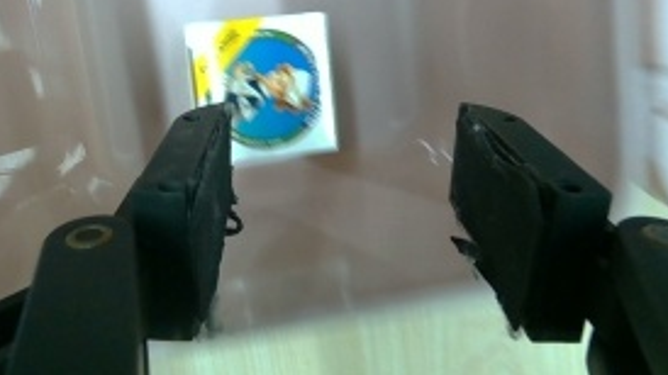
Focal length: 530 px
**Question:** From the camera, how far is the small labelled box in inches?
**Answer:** Roughly 8.5 in.

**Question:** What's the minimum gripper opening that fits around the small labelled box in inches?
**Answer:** Roughly 2.2 in.

